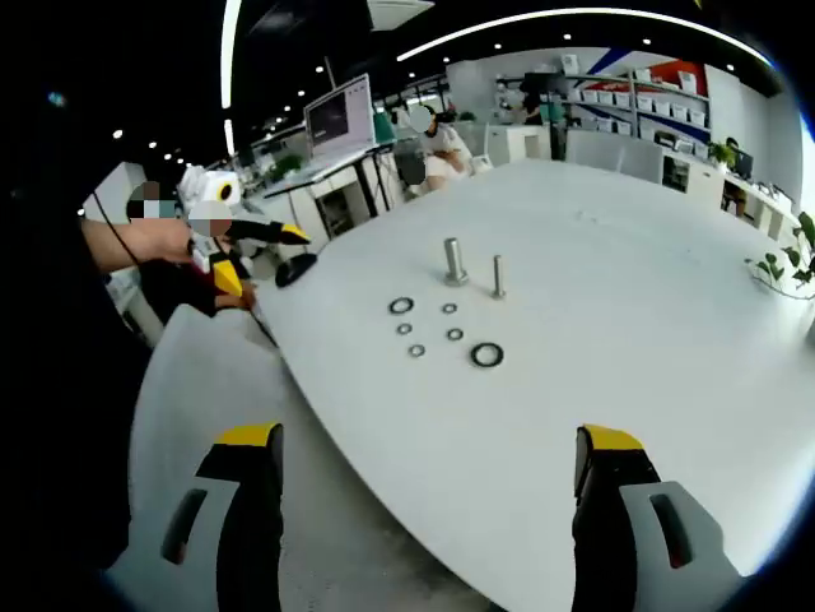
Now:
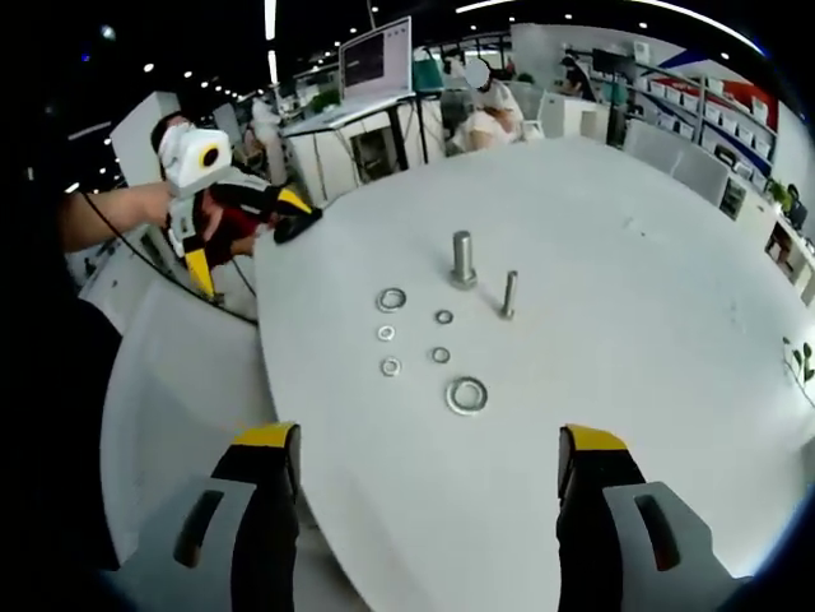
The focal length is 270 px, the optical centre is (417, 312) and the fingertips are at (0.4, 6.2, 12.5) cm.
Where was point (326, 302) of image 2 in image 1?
[342, 319]
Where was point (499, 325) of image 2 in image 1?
[496, 304]
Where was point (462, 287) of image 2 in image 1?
[458, 285]
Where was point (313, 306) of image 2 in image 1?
[331, 325]
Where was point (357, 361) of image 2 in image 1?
[384, 354]
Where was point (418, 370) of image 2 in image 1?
[439, 348]
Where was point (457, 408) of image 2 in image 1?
[480, 366]
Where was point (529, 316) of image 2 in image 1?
[519, 294]
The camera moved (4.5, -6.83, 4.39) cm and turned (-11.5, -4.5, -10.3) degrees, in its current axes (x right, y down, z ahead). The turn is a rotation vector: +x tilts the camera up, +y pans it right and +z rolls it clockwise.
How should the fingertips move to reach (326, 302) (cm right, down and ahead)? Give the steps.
In image 1: (342, 319)
Lens distortion: small
Corrected for the turn = (342, 319) rotated by (11.5, 4.5, 10.3) degrees = (368, 253)
Shift in y = 253 - 302 = -49 px
Pixels from centre = 253 - 312 = -59 px
Depth = (focal length * move down - pixels from centre * move ahead) / shift = (270 * (-6.83) - (-59) * 4.39) / (-49) = (-1844.1 - (-259.01)) / (-49) = -1585.09 / (-49) = 32.3 cm
Right of the camera ~ -11.3 cm
Down from the camera ~ -1.2 cm
From the fingertips = (right, down, depth) - fingertips = (-11.3, -1.2, 32.3) - (0.4, 6.2, 12.5) = (-11.7, -7.4, 19.8) cm
Would closing now pinch that exact spot? no
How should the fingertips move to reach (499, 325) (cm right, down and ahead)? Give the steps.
In image 1: (496, 304)
Lens distortion: small
Corrected for the turn = (496, 304) rotated by (11.5, 4.5, 10.3) degrees = (527, 265)
Shift in y = 265 - 325 = -60 px
Pixels from centre = 265 - 312 = -47 px
Depth = (focal length * move down - pixels from centre * move ahead) / shift = (270 * (-6.83) - (-47) * 4.39) / (-60) = (-1844.1 - (-206.33)) / (-60) = -1637.77 / (-60) = 27.3 cm
Right of the camera ~ 8.6 cm
Down from the camera ~ 1.4 cm
From the fingertips = (right, down, depth) - fingertips = (8.6, 1.4, 27.3) - (0.4, 6.2, 12.5) = (8.2, -4.8, 14.8) cm
Would closing now pinch that exact spot? no
